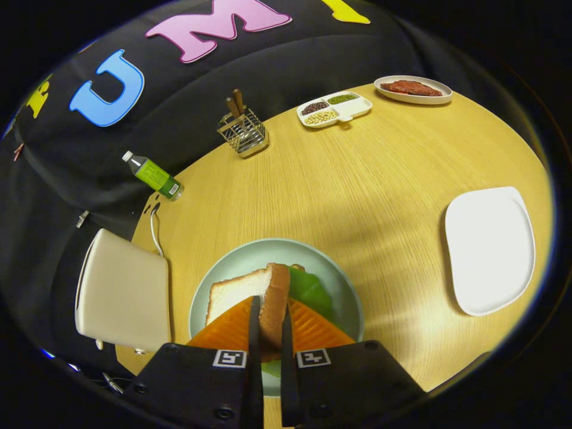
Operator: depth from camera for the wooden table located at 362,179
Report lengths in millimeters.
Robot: about 236 mm
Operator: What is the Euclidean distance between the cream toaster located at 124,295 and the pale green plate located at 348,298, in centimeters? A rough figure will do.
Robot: about 28 cm
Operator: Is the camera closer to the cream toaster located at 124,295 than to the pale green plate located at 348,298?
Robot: nope
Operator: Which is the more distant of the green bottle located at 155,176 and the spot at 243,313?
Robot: the green bottle located at 155,176
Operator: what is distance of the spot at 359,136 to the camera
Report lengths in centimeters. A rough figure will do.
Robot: about 28 cm
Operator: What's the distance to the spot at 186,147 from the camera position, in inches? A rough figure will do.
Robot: about 22 in
